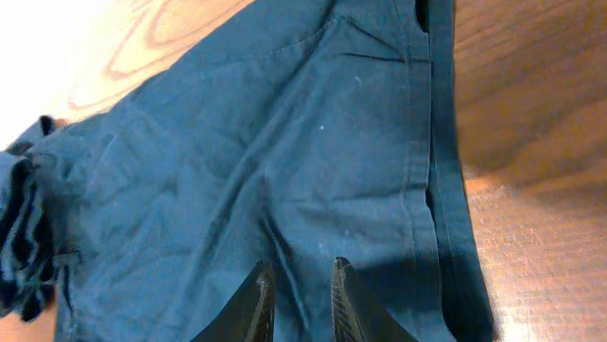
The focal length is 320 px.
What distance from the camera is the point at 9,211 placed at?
408 millimetres

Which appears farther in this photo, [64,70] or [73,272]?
[64,70]

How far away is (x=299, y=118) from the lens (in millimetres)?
227

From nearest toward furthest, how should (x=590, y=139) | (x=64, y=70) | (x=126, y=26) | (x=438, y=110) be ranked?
(x=590, y=139)
(x=438, y=110)
(x=126, y=26)
(x=64, y=70)

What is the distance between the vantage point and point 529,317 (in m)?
0.150

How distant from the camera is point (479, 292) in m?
0.161

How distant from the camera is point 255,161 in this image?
0.243 metres

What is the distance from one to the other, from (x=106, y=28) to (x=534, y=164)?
48.2 cm

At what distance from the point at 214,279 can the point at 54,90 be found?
1.452 feet

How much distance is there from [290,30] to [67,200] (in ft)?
1.172

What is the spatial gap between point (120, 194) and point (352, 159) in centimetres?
26.9

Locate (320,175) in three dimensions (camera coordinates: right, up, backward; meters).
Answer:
(0.012, -0.003, -0.215)

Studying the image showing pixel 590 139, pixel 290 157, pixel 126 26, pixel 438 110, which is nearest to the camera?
pixel 590 139

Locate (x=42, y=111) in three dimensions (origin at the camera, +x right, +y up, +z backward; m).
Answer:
(-0.420, 0.096, -0.504)

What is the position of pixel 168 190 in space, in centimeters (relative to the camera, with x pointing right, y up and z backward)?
(-12.7, -1.8, -29.7)

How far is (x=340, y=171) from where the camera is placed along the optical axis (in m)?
0.208

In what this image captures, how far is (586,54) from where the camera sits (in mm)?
146

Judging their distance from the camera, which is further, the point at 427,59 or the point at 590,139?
the point at 427,59

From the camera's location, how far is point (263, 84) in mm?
243

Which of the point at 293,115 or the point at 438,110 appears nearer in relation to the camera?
the point at 438,110

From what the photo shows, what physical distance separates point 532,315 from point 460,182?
2.74 inches

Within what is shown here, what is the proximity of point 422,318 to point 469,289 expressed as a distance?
29 millimetres

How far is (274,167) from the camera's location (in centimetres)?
23.4
